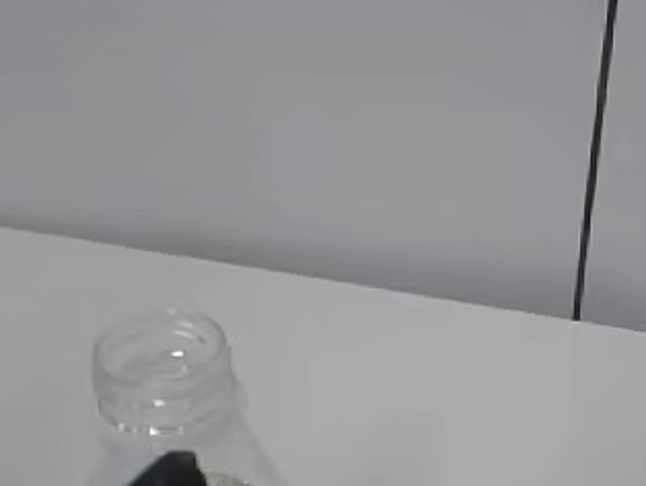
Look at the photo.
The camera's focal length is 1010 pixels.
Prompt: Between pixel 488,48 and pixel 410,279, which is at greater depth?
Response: pixel 410,279

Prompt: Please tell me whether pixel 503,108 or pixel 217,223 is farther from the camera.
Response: pixel 217,223

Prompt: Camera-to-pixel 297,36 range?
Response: roughly 51.1 cm

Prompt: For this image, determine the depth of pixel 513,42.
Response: roughly 47.5 cm

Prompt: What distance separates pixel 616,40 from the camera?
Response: roughly 45.8 cm

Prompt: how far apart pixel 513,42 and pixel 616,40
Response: roughly 4.8 cm

